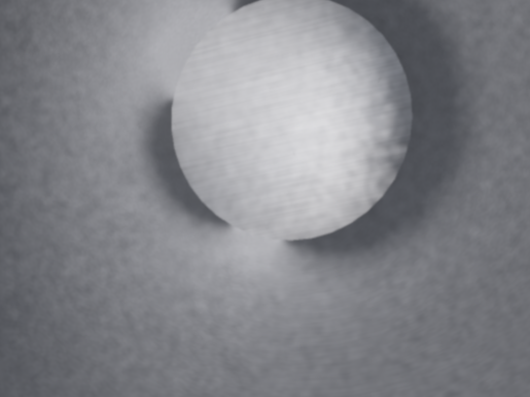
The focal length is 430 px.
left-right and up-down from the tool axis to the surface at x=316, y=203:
Right by 2.3 cm, up by 2.7 cm
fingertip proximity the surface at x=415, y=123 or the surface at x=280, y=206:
The surface at x=280, y=206
